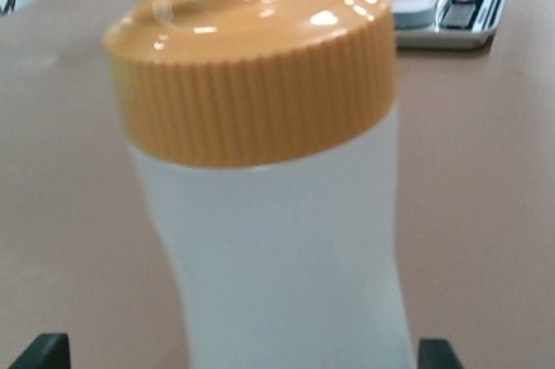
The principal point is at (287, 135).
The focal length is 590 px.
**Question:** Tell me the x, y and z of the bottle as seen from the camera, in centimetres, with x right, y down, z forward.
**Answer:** (-0.5, -0.9, 8.4)

